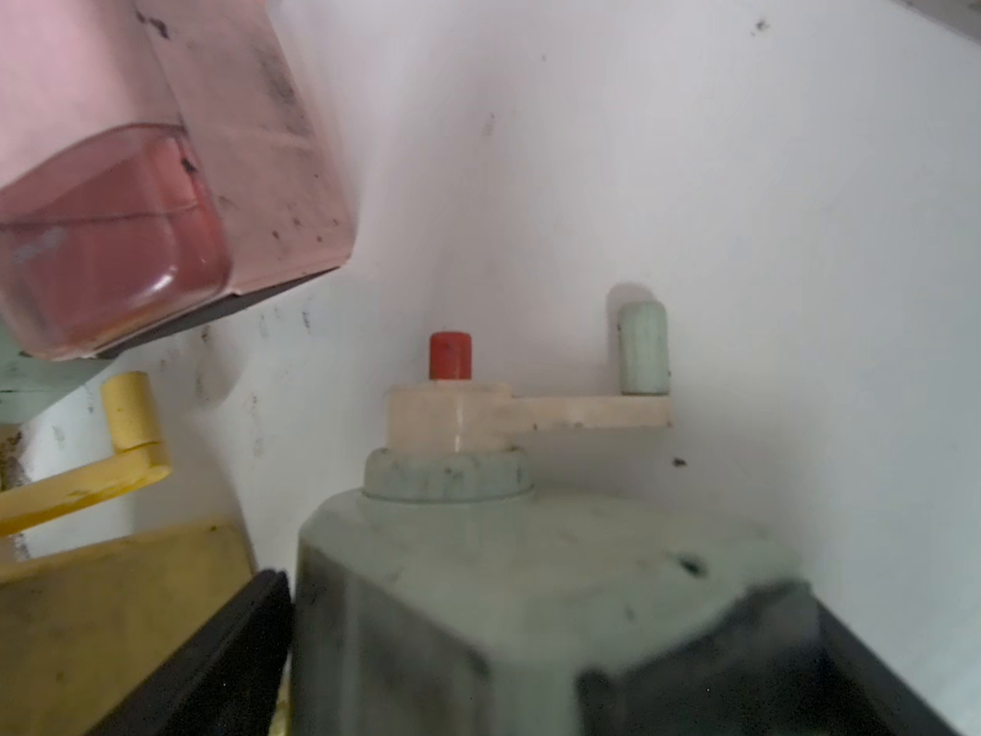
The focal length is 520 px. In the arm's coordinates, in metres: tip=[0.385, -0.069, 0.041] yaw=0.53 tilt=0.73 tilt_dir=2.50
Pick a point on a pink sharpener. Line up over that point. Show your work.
Pink sharpener: pixel (131, 173)
Where the gripper would land: (571, 554)
Offset right in the picture ≈ -0.071 m
Offset up in the picture ≈ 0.073 m
Picture right, in the arm's axes = (cos(yaw), sin(yaw)) = (cos(0.53), sin(0.53)) = (0.863, 0.506)
Picture up, in the arm's axes = (-sin(yaw), cos(yaw)) = (-0.506, 0.863)
Move = offset right × picture right + offset up × picture up = -0.071 × (0.863, 0.506) + 0.073 × (-0.506, 0.863) = (-0.098, 0.027) m
New position = tip + move = (0.385, -0.069) + (-0.098, 0.027) = (0.287, -0.042) m
Length of the move = √((-0.098)² + 0.027²) = 0.102 m
Lined up already (within 0.02 m)? 0.102 ≥ 0.02, so no
